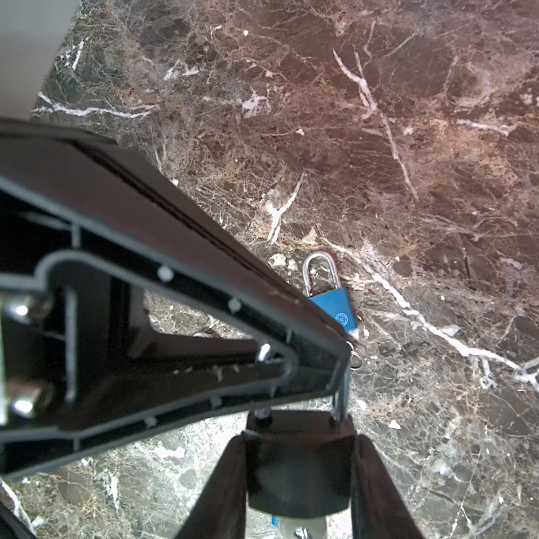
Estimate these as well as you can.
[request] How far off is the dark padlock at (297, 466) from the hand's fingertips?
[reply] 1.2 centimeters
